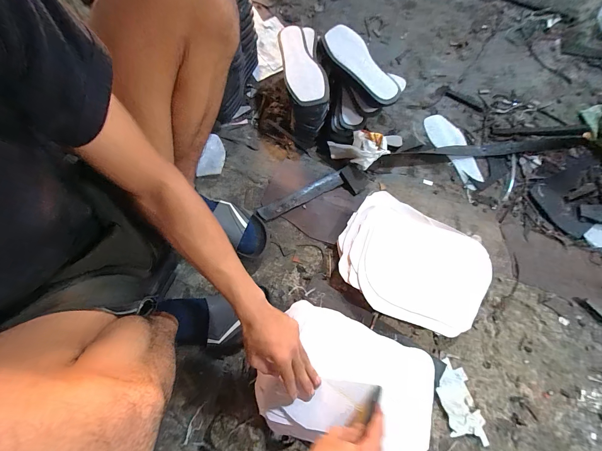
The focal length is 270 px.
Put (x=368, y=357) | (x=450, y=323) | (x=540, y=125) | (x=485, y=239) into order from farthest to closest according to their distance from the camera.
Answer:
(x=540, y=125) > (x=485, y=239) > (x=450, y=323) > (x=368, y=357)

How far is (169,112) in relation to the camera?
0.38 metres

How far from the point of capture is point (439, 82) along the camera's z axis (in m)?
0.80

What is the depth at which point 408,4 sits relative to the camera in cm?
86.7

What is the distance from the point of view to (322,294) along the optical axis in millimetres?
578

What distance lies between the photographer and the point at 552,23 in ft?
2.71

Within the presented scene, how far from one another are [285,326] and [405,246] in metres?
0.32

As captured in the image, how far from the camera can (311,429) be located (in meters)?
0.42

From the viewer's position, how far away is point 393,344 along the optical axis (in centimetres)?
47.3

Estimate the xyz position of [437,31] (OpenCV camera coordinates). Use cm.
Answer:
(43.1, -61.6, 84.5)

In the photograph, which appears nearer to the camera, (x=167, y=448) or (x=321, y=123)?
(x=167, y=448)

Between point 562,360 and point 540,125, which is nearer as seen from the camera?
point 562,360

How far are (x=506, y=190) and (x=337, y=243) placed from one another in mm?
497

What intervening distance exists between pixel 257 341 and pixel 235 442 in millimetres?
274

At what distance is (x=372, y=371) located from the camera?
454 mm

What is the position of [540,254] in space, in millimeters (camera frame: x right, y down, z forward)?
(568, 68, 633)

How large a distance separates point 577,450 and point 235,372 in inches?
26.22

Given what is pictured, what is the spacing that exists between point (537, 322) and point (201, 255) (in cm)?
69.3

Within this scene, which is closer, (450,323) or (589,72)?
(450,323)

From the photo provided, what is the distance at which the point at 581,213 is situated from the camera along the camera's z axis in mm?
681

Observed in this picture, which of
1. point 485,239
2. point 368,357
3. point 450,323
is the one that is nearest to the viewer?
point 368,357

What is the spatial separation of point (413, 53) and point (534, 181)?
51.3 cm

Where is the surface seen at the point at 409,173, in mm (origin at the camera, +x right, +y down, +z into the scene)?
(298, -142, 733)
